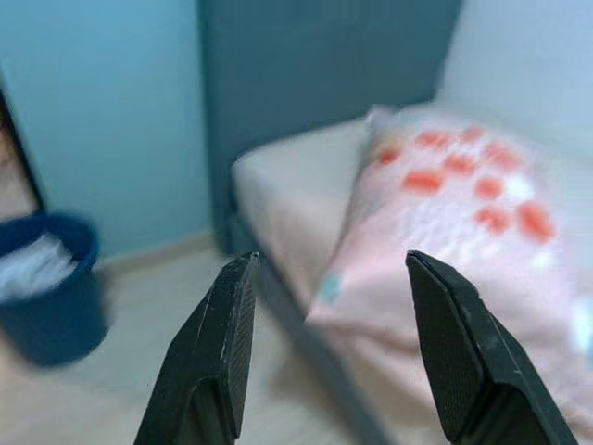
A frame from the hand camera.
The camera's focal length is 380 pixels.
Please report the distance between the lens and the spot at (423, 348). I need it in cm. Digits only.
9.8

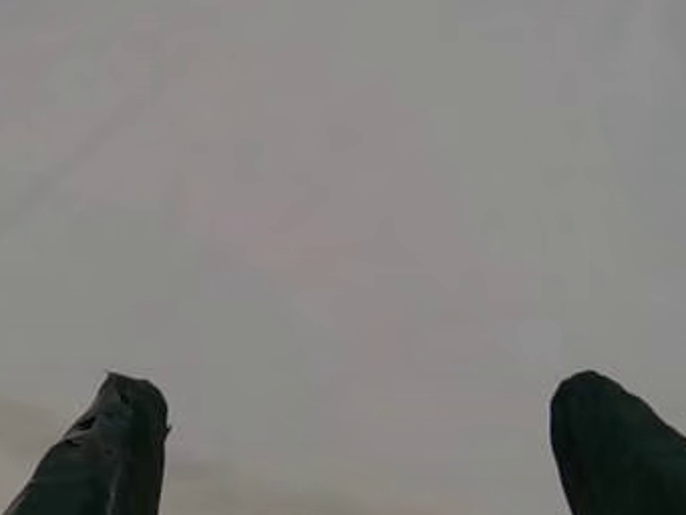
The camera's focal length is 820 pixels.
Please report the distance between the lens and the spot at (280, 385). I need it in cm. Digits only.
31.5

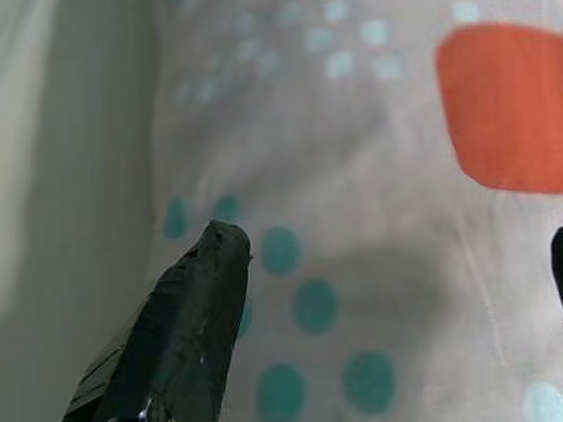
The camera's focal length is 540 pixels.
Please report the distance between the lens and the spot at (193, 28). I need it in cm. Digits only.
19.6

